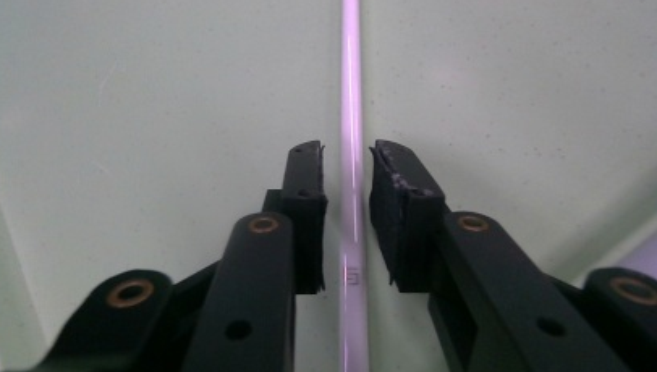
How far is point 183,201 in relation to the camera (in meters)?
0.133

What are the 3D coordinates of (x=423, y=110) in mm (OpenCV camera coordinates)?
(30, -24, 113)

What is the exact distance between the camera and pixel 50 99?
6.73 inches

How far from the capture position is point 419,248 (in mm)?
80

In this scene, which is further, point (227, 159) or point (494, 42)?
point (227, 159)

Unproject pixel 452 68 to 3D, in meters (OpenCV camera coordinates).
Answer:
(0.040, -0.038, 0.114)

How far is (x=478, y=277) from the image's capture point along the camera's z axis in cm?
6.0

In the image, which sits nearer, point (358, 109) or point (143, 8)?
point (358, 109)

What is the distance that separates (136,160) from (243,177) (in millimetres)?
52

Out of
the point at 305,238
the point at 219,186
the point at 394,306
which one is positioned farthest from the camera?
the point at 219,186

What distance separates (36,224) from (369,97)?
0.155 metres

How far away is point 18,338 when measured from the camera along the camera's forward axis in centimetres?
13.4

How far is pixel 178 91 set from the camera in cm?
14.7

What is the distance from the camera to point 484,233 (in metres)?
0.071

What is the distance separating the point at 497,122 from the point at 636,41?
4.3 cm

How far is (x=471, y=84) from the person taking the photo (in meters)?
0.110

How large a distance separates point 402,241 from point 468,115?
0.052m

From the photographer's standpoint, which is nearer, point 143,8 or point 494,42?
point 494,42

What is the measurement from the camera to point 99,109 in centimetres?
15.9

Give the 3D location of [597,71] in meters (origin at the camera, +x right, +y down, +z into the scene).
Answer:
(0.077, -0.033, 0.100)

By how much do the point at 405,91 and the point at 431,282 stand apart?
0.064 m

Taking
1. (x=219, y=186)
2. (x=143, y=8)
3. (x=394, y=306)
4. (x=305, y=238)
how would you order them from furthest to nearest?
(x=143, y=8), (x=219, y=186), (x=394, y=306), (x=305, y=238)

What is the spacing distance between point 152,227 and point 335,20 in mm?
105
